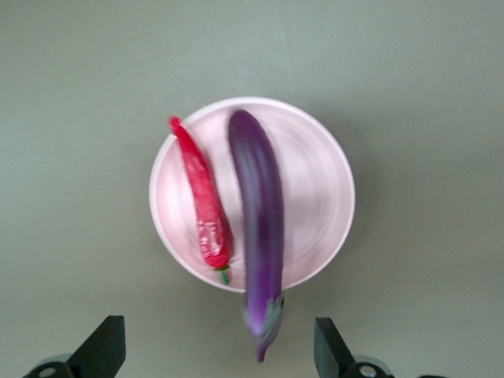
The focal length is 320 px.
1. Along the approach direction, how far is the purple eggplant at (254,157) past the fingertips? Measure in metres.
0.078
2. how far should the hand go to the side and up or down to be in front of the red chili pepper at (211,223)
Measure in metres.
left: 0.019 and up: 0.029
3. Which horizontal and vertical shift centers the end effector on the pink plate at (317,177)? Measure in metres.
right: 0.084 and up: 0.073
